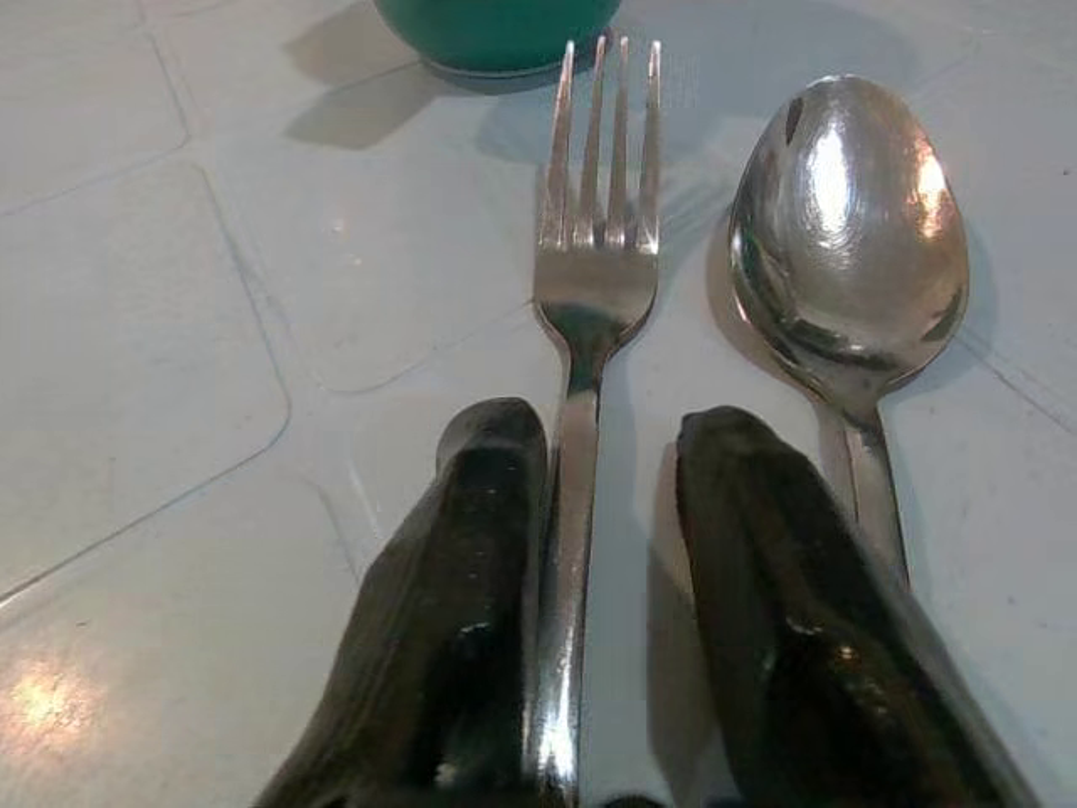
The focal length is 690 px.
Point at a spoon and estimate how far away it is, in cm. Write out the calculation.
Pixel: (852, 217)
Edges: (787, 370), (967, 279)
Size in pixels = sqrt((967 - 787)^2 + (370 - 279)^2) = 202 px
Real size: about 3.4 cm
Distance from the camera = focal length * real size / size in pixels = 690 * 3.4 / 202 = 11.6 cm
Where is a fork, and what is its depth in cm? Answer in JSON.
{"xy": [593, 255], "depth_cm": 13.4}
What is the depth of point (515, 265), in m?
0.140
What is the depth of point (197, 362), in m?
0.128
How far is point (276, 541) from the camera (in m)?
0.103
